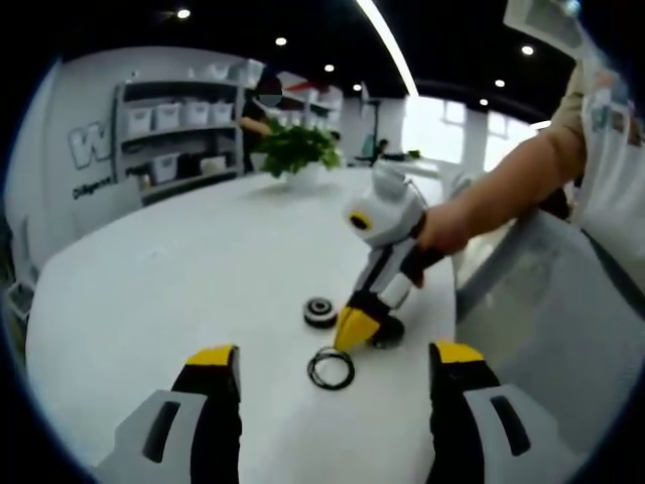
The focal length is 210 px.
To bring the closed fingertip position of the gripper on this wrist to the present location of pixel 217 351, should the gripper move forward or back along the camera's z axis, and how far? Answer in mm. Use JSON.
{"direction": "back", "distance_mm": 24}

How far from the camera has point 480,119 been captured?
340.6cm

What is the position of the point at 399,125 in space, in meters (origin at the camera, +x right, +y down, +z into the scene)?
(1.657, -2.907, 4.330)

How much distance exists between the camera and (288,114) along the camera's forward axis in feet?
9.738

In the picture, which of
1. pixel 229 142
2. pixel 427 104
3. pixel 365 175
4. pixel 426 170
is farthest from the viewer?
pixel 427 104

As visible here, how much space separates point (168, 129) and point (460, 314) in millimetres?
2281

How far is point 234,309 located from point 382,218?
22.3 centimetres

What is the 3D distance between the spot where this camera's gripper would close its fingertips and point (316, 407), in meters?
0.099

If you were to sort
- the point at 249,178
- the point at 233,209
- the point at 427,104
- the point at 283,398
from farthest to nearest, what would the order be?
the point at 427,104 > the point at 249,178 > the point at 233,209 > the point at 283,398

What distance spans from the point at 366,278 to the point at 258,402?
177 mm

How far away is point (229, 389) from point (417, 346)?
22.0 cm

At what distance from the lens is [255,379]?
17.7cm

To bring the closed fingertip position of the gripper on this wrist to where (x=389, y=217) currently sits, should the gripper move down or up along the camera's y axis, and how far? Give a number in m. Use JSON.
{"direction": "up", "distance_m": 0.088}

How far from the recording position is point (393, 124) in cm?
437.2

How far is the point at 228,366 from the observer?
8.0 centimetres

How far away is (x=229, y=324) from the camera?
0.239 meters

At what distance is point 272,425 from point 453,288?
0.329 meters

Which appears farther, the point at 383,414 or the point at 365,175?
the point at 365,175

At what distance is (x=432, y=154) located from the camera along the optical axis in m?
4.261

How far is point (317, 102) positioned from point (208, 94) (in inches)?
82.78

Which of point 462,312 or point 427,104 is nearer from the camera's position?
point 462,312

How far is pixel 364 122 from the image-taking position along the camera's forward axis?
178.40 inches

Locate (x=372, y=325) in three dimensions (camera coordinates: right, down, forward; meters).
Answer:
(0.041, 0.076, 0.198)

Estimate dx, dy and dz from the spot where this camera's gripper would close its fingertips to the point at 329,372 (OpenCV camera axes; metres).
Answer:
(-0.005, 0.070, 0.078)

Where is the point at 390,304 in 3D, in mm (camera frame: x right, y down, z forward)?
(58, 54, 195)

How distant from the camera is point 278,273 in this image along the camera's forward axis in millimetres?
346

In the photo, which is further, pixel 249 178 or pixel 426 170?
pixel 426 170
